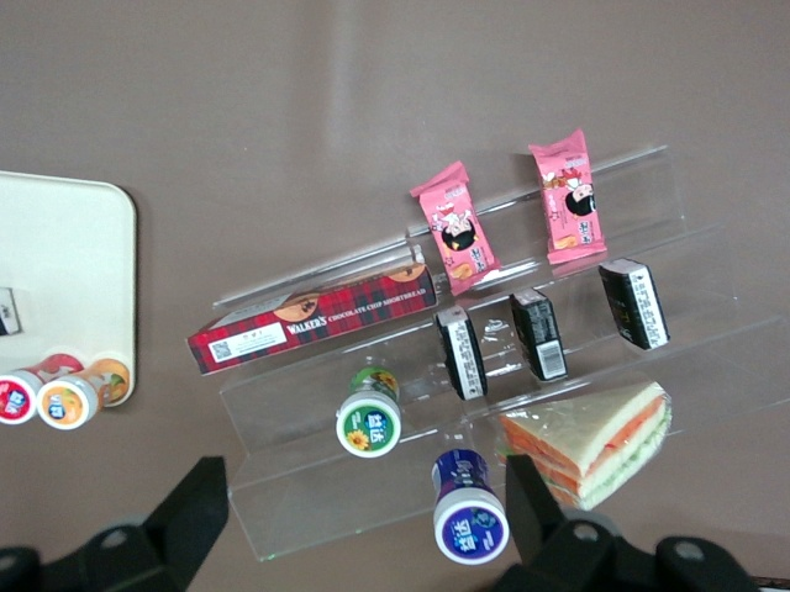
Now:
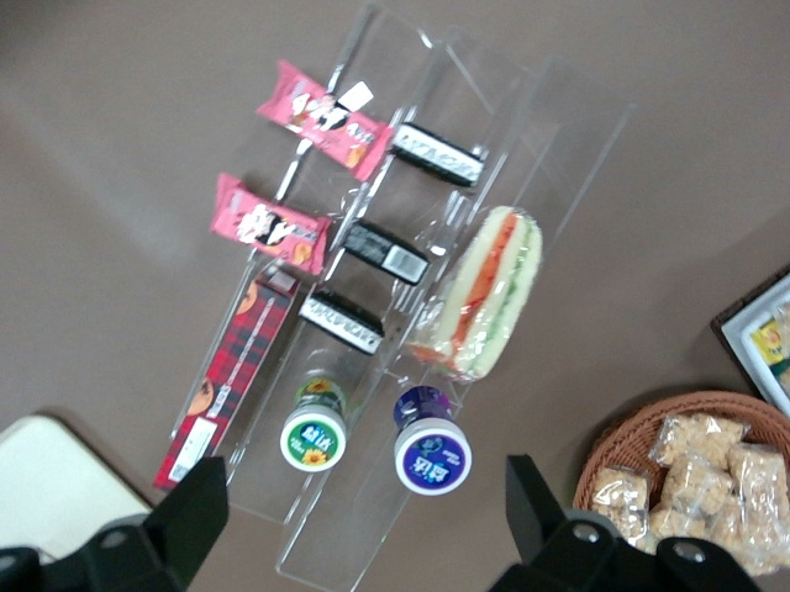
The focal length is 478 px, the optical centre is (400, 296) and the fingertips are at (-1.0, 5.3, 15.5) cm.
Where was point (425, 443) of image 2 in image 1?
[481, 514]
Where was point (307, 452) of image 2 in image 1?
[358, 431]
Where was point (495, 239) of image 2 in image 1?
[645, 408]
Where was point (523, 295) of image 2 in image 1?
[636, 468]
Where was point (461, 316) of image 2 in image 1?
[600, 451]
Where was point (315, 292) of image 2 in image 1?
[466, 318]
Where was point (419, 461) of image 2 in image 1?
[463, 523]
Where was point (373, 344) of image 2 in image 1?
[472, 393]
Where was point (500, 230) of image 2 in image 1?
[651, 403]
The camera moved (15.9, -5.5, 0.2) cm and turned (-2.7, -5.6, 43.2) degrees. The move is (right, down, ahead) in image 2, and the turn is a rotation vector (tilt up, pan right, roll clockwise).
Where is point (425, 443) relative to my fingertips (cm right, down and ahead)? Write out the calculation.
Same point in image 1: (481, 514)
Lens distortion: small
Without the rotation = (481, 514) rotated by (2.7, 5.6, -43.2) degrees = (647, 364)
Parallax in x = 647 − 425 = 222 px
Pixels from centre = 647 − 400 = 247 px
Depth = (focal length × move right − pixels from centre × move ahead) / parallax = (478 × 15.9 − 247 × 0.2) / 222 = (7600.2 − 49.4) / 222 = 7550.8 / 222 = 34.0 cm
Right of the camera = (x − centre x) × depth / focal length = (425 − 400) × 34.0 / 478 = 1.8 cm
Down from the camera = (y − centre y) × depth / focal length = (443 − 296) × 34.0 / 478 = 10.5 cm
Offset = (right, down, depth) − fingertips = (1.8, 10.5, 34.0) − (-1.0, 5.3, 15.5) = (2.8, 5.2, 18.5) cm
Between the fingers? no
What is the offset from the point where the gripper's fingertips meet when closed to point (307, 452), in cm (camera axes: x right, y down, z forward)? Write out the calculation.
Same point in image 1: (358, 431)
Lens distortion: small
Without the rotation = (358, 431) rotated by (2.7, 5.6, -43.2) degrees = (496, 385)
Parallax in x = 496 − 307 = 189 px
Pixels from centre = 496 − 400 = 96 px
Depth = (focal length × move right − pixels from centre × move ahead) / parallax = (478 × 15.9 − 96 × 0.2) / 189 = (7600.2 − 19.2) / 189 = 7581 / 189 = 40.1 cm
Right of the camera = (x − centre x) × depth / focal length = (307 − 400) × 40.1 / 478 = -7.8 cm
Down from the camera = (y − centre y) × depth / focal length = (452 − 296) × 40.1 / 478 = 13.1 cm
Offset = (right, down, depth) − fingertips = (-7.8, 13.1, 40.1) − (-1.0, 5.3, 15.5) = (-6.8, 7.8, 24.6) cm
Between the fingers? no
